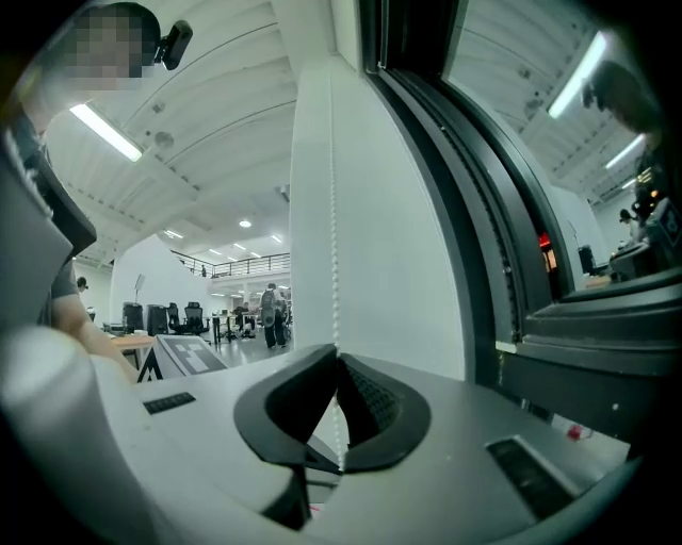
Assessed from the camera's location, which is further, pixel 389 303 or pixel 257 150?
pixel 257 150

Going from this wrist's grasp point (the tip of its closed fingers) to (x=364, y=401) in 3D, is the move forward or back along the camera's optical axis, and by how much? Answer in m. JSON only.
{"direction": "back", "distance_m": 0.034}

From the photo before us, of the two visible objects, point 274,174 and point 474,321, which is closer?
point 474,321

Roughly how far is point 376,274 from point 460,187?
19.0 cm

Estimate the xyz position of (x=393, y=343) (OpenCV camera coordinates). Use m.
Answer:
(0.083, 0.106, 0.224)

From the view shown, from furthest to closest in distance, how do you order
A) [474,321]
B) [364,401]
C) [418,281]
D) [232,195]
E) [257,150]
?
[232,195] > [257,150] > [418,281] > [474,321] > [364,401]

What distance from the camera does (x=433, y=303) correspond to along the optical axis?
0.219m

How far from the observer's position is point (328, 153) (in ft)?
0.928

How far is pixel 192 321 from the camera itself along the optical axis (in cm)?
275.0

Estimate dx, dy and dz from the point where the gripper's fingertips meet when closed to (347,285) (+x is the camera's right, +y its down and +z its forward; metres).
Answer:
(0.021, -0.034, 0.133)

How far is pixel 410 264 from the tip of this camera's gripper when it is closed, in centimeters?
18.7

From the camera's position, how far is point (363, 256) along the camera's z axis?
0.814 ft

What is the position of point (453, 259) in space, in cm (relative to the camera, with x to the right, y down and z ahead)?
(16.8, -2.0, 20.7)

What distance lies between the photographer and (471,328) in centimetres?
17.5

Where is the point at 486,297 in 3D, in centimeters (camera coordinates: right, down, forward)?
(19.8, 3.3, 17.1)

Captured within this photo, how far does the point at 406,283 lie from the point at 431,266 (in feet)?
0.152

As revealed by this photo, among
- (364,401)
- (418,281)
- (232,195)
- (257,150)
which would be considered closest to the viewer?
(364,401)

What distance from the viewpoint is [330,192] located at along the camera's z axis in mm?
264

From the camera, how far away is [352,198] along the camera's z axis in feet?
0.869

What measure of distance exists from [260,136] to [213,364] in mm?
1887

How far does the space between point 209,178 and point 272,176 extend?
0.856 m

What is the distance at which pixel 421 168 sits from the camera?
24.1cm

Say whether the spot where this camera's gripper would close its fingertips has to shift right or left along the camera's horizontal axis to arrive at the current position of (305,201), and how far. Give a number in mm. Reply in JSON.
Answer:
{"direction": "left", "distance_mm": 51}

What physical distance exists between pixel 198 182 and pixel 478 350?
270.5 centimetres

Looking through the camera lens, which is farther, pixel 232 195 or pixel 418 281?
pixel 232 195

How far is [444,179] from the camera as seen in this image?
213mm

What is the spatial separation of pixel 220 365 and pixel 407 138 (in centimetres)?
46.1
